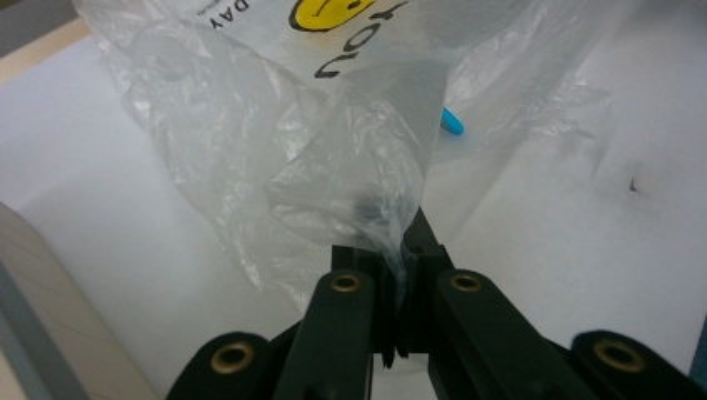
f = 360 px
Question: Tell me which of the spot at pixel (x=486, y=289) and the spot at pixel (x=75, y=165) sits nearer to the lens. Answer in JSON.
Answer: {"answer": "spot at pixel (x=486, y=289)"}

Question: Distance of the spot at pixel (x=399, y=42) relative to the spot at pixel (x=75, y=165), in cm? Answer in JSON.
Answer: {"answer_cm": 24.8}

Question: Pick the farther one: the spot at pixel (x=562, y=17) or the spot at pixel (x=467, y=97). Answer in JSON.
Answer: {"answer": "spot at pixel (x=562, y=17)"}

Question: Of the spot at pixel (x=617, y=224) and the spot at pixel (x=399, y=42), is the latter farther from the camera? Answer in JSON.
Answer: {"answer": true}

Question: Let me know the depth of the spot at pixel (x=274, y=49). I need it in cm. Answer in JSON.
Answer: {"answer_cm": 29.3}

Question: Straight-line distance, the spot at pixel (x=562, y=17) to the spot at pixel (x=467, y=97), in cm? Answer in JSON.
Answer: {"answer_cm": 12.5}

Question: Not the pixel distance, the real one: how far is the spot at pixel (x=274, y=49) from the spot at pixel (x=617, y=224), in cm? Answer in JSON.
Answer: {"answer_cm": 26.6}

